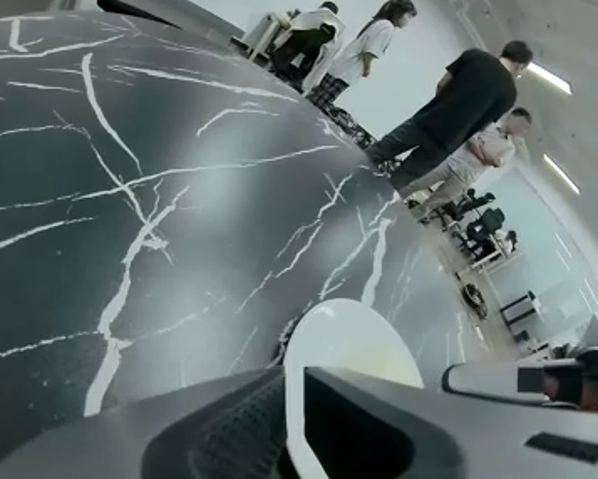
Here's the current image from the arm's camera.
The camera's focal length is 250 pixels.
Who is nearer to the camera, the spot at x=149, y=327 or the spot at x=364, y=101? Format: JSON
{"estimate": "spot at x=149, y=327"}
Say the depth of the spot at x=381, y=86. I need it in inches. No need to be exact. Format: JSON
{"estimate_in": 156}
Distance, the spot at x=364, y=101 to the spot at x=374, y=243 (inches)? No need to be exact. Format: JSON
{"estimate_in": 184}
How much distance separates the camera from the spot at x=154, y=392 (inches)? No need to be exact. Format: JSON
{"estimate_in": 4}
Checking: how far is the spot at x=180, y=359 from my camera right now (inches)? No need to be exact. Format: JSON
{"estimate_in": 4}
